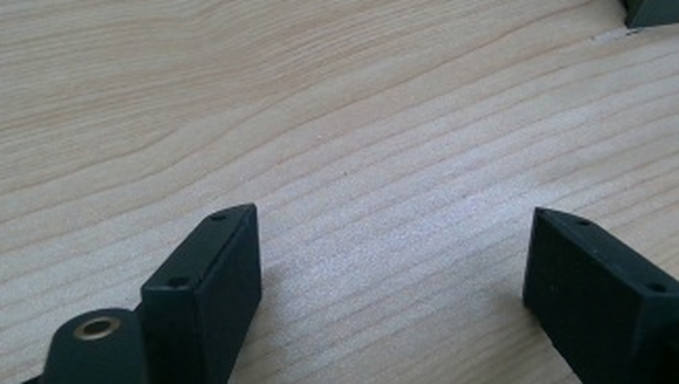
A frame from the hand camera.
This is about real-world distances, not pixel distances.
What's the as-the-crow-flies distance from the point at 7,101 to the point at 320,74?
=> Roughly 97 millimeters.
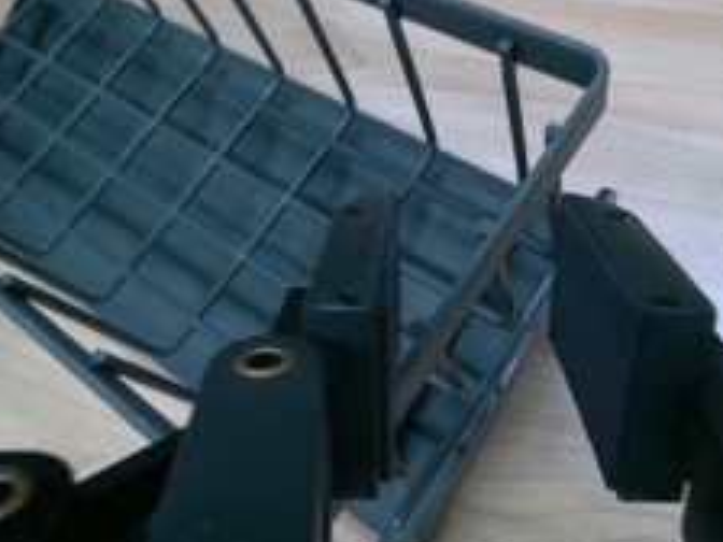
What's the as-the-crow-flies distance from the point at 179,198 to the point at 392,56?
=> Roughly 92 millimeters.
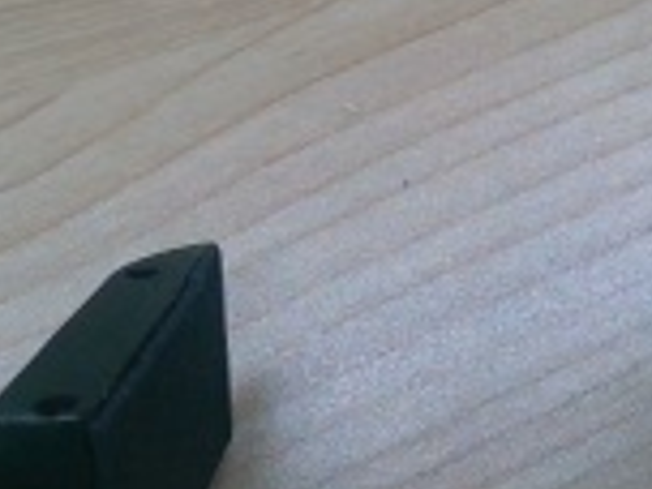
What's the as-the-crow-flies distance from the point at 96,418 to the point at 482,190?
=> Roughly 73 millimeters.
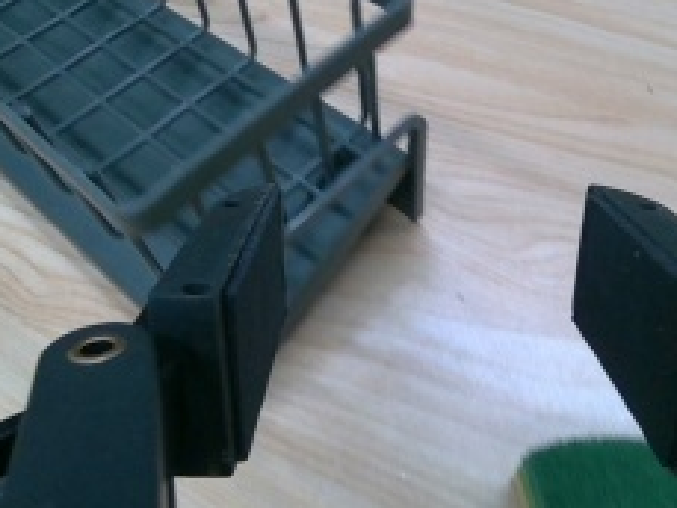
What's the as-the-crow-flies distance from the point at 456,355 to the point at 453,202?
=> Roughly 63 millimeters.
